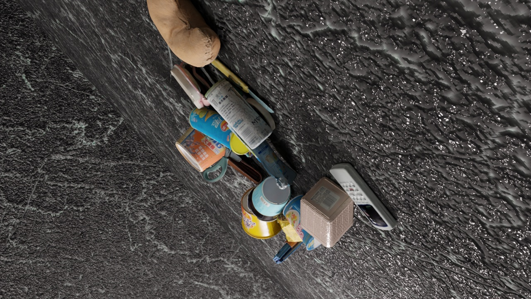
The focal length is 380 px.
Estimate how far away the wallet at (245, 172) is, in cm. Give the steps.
Edge pixels: (229, 158), (261, 181)
Real size across the line of sight ≈ 11.5 cm
Apparent size = √((261 − 229)² + (181 − 158)²) = 39 px
Depth = focal length × real size ÷ apparent size = 380 × 11.5 ÷ 39 = 112.1 cm
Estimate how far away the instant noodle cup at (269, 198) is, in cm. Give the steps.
Edge pixels: (277, 179), (254, 214)
Real size across the line of sight ≈ 11.2 cm
Apparent size = √((277 − 254)² + (214 − 179)²) = 42 px
Depth = focal length × real size ÷ apparent size = 380 × 11.2 ÷ 42 = 101.3 cm
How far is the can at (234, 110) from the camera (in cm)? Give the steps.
Edge pixels: (212, 86), (263, 141)
Real size across the line of sight ≈ 15.2 cm
Apparent size = √((263 − 212)² + (141 − 86)²) = 75 px
Depth = focal length × real size ÷ apparent size = 380 × 15.2 ÷ 75 = 77.0 cm
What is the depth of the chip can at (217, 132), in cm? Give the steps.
Edge pixels: (189, 116), (249, 153)
Real size across the line of sight ≈ 18.1 cm
Apparent size = √((249 − 189)² + (153 − 116)²) = 70 px
Depth = focal length × real size ÷ apparent size = 380 × 18.1 ÷ 70 = 98.3 cm
